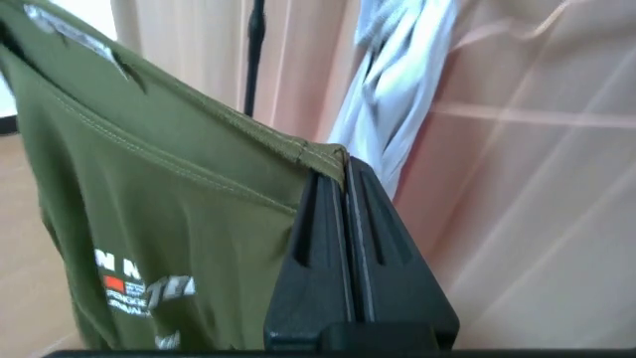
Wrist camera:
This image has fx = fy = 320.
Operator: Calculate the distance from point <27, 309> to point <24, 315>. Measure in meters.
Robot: Approximately 0.018 m.
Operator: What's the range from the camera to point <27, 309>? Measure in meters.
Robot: Approximately 0.875 m.
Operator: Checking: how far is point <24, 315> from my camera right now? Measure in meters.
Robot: Approximately 0.862 m.
